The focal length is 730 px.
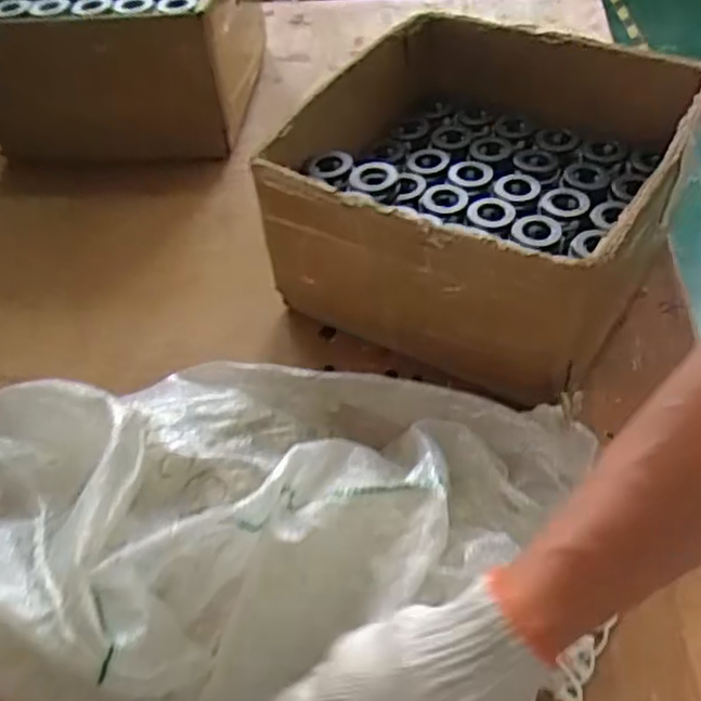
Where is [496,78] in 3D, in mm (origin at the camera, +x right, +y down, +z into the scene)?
(155, -287, 793)

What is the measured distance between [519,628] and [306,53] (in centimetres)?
103.3

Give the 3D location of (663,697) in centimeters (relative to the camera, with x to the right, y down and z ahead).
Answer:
(21.2, 23.4, 47.5)

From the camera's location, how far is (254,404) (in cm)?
62.1

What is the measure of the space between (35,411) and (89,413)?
0.065 metres

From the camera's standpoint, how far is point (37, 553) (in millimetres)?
519

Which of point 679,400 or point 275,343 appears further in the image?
point 275,343

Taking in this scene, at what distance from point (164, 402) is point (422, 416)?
227 millimetres

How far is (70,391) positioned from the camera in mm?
594

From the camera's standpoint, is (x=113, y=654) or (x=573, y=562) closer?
(x=573, y=562)

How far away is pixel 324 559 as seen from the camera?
1.541ft

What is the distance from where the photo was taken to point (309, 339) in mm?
738

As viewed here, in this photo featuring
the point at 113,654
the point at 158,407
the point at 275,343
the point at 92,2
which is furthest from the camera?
the point at 92,2

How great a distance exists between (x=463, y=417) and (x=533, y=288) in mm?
109

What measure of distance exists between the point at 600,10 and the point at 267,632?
107.4 cm

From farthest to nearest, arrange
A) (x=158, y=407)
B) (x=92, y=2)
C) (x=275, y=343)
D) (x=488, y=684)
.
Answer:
1. (x=92, y=2)
2. (x=275, y=343)
3. (x=158, y=407)
4. (x=488, y=684)

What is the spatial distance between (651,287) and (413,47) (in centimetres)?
35.3

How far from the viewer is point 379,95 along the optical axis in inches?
31.36

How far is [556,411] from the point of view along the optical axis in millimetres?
551

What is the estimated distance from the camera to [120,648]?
1.426 feet

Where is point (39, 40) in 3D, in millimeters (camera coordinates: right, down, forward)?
(-365, -362, 898)

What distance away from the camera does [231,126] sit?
0.990 meters

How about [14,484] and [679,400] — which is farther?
[14,484]
